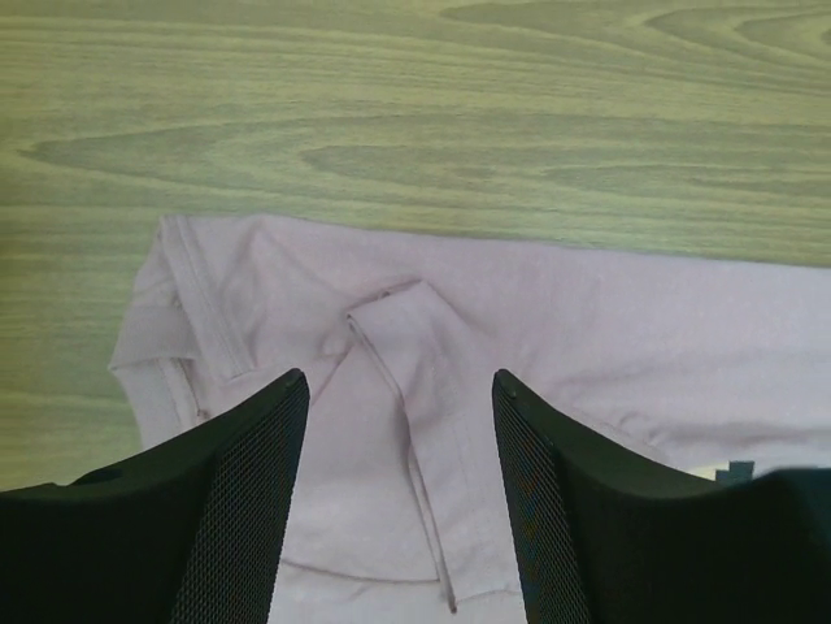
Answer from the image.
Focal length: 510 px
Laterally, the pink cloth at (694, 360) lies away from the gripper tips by 145 mm to the right.
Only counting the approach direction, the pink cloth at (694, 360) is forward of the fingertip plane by 66 mm.
